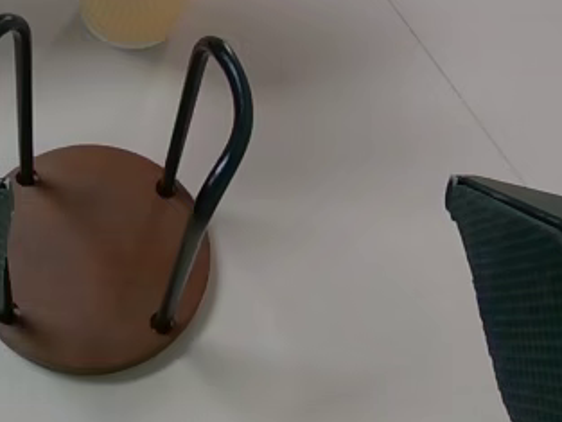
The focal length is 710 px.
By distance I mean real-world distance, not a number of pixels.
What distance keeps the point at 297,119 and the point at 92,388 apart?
0.168m

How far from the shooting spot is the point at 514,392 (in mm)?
95

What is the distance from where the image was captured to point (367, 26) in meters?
0.412

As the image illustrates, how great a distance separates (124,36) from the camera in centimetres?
35.1

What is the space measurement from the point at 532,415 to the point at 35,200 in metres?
0.252

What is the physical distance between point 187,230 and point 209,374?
0.095 metres

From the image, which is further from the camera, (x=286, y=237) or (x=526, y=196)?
(x=286, y=237)

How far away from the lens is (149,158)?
33.3 cm

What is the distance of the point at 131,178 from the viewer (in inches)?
12.59

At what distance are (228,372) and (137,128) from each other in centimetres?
12.2

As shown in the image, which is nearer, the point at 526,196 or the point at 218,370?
the point at 526,196

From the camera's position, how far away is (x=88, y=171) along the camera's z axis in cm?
31.5

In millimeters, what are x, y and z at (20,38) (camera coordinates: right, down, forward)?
(-83, -55, 214)

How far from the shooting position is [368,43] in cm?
40.6

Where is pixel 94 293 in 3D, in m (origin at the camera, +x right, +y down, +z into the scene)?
(-0.077, 0.035, 0.291)

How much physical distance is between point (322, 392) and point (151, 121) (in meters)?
0.146

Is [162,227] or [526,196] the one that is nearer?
[526,196]

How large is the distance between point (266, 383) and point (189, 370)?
3.2 centimetres

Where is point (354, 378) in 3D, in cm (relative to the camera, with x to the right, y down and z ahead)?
(2.9, 6.8, 31.3)

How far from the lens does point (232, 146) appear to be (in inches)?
8.06

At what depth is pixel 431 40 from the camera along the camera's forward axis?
1.376 ft
